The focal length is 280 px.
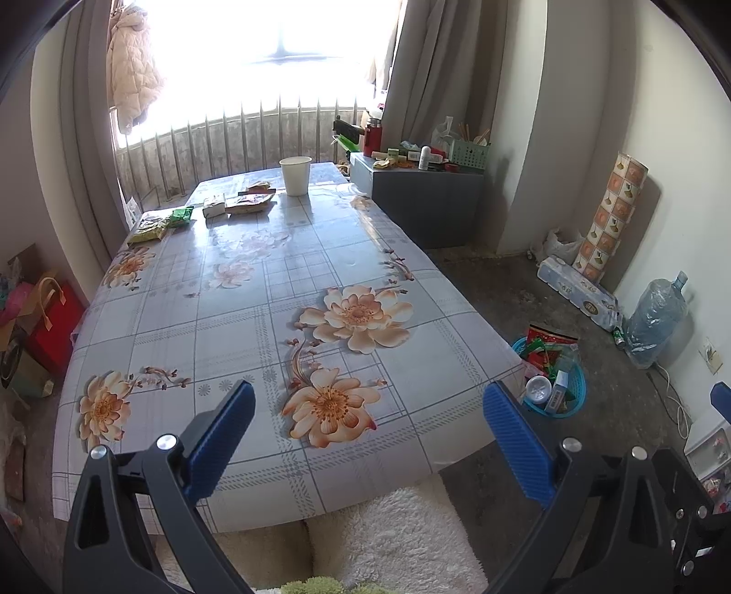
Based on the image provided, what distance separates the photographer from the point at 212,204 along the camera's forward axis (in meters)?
0.512

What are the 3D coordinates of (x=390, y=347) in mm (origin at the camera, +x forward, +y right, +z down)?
(299, 27, 41)

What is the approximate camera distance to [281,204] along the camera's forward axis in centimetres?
57.0

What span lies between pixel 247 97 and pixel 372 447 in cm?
229.0

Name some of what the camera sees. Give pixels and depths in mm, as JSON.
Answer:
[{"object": "green packet", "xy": [178, 217], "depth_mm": 489}, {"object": "brown wrapper", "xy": [250, 203], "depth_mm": 527}, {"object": "white paper cup", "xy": [296, 175], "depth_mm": 565}, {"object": "small pale carton", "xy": [214, 207], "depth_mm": 513}, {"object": "yellow-green packet", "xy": [149, 230], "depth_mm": 451}, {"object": "table", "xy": [256, 320], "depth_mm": 320}]

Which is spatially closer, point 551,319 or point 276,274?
point 276,274

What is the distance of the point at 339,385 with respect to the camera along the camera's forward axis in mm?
262

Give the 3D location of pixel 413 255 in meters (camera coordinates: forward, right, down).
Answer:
(0.434, 0.076, -0.085)

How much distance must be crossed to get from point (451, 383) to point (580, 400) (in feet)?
1.774

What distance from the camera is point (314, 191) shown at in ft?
2.053

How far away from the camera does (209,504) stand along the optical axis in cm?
16.5

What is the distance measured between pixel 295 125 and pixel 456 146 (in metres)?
1.376

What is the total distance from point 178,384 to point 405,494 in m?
0.252

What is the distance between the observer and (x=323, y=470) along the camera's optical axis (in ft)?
0.666

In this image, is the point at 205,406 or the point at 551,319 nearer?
the point at 205,406

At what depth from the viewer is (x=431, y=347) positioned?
0.987 feet

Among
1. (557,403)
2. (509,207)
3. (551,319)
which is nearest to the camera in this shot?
(557,403)

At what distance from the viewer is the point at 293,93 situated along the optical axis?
1.602 m
